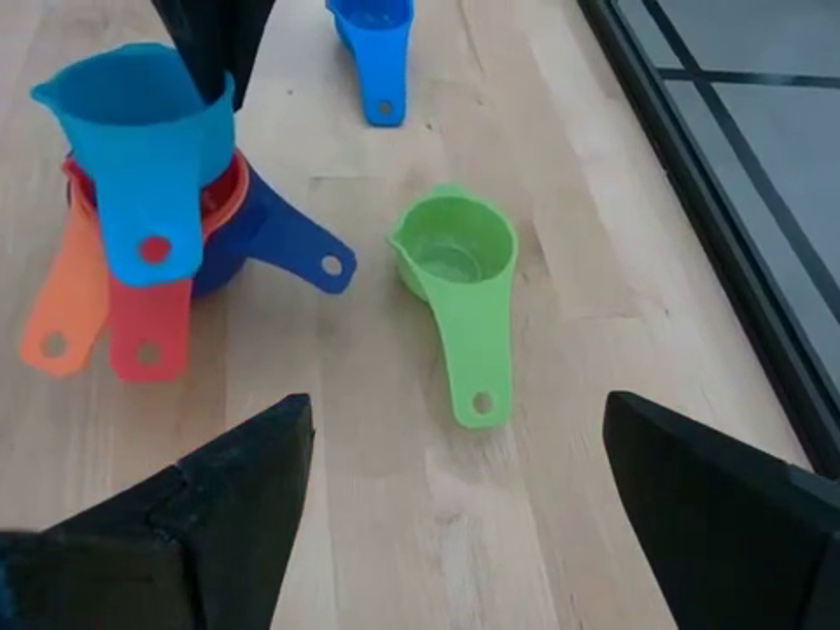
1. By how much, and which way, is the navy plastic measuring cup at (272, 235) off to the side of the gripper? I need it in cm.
left by 7.2 cm
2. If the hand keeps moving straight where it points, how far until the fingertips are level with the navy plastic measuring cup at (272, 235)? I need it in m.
about 0.171 m
